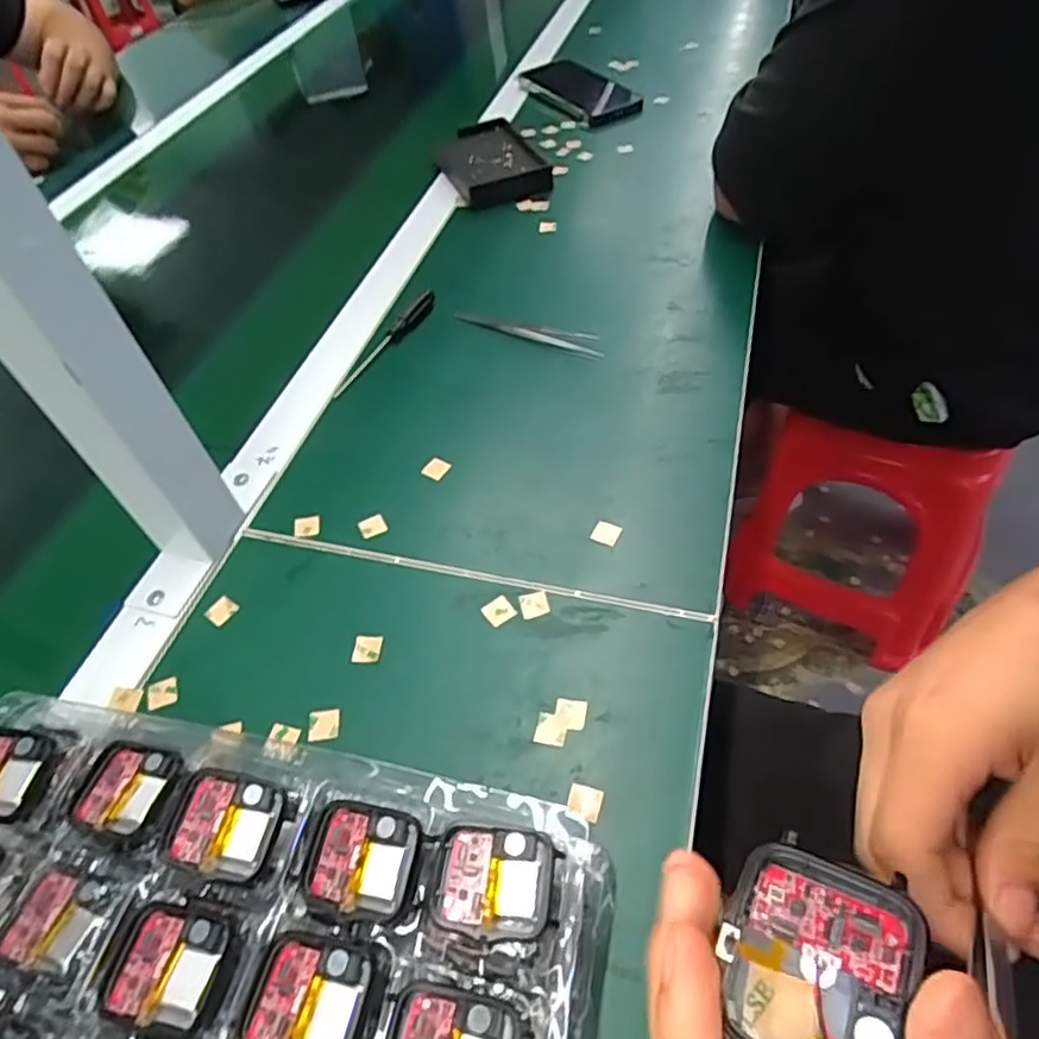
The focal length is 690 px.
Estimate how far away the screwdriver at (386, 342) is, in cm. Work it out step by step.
Edges: (435, 295), (334, 396)
Physical span across the line of sight ≈ 11.4 cm
Span in the image = sqrt((435 - 334)^2 + (396 - 295)^2) = 143 px
Distance = focal length * physical span / span in the image = 690 * 11.4 / 143 = 55.0 cm
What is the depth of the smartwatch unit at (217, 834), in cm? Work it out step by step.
Edges: (241, 776), (203, 875)
Physical span across the line of sight ≈ 4.2 cm
Span in the image = sqrt((241 - 203)^2 + (875 - 776)^2) = 106 px
Distance = focal length * physical span / span in the image = 690 * 4.2 / 106 = 27.3 cm
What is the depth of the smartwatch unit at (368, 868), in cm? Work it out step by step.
Edges: (371, 805), (345, 915)
Physical span across the line of sight ≈ 4.2 cm
Span in the image = sqrt((371 - 345)^2 + (915 - 805)^2) = 113 px
Distance = focal length * physical span / span in the image = 690 * 4.2 / 113 = 25.6 cm
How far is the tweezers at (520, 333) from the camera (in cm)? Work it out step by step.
Edges: (456, 318), (596, 347)
Physical span across the line of sight ≈ 11.3 cm
Span in the image = sqrt((596 - 456)^2 + (347 - 318)^2) = 143 px
Distance = focal length * physical span / span in the image = 690 * 11.3 / 143 = 54.5 cm
